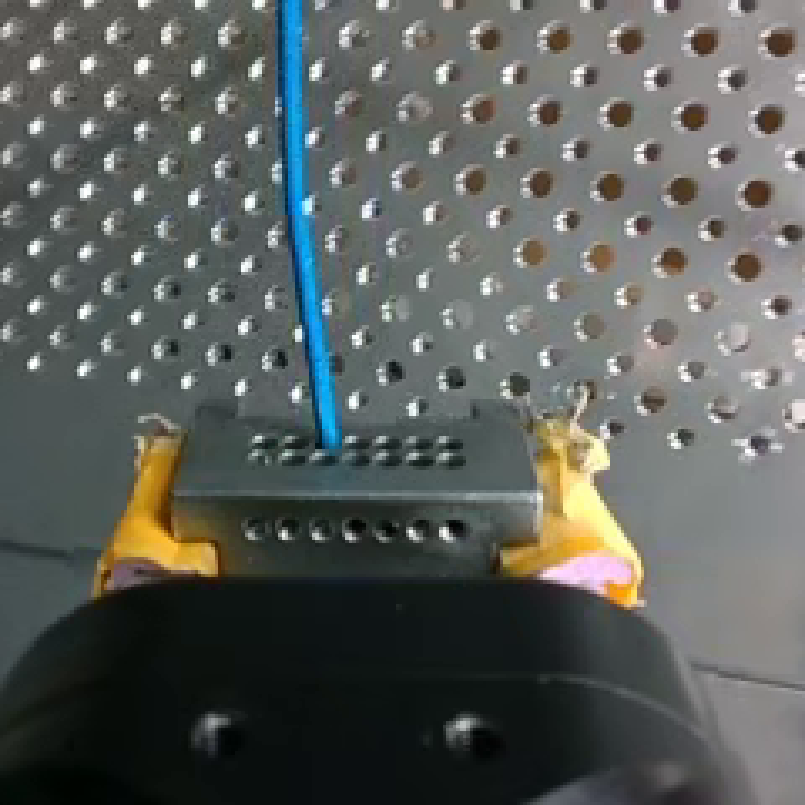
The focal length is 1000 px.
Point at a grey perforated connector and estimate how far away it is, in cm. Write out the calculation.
Pixel: (350, 504)
Opposite edges: (176, 489), (538, 489)
Apparent size = 538 - 176 = 362 px
Real size: about 4.2 cm
Depth = focal length * real size / apparent size = 1000 * 4.2 / 362 = 11.6 cm
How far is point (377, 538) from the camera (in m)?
0.117
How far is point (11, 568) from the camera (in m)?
0.377
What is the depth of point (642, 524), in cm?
30.5
